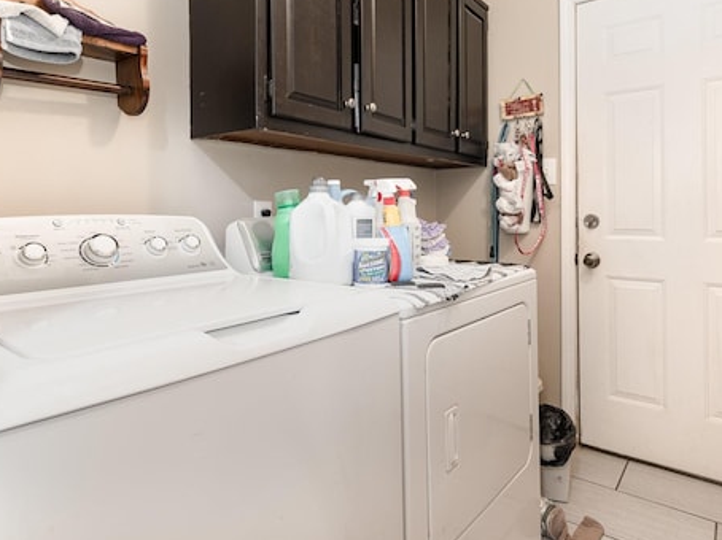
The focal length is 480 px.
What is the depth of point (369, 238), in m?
1.172
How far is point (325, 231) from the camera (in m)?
1.223
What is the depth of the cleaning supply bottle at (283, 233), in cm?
132.7
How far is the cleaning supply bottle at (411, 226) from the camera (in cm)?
145.5
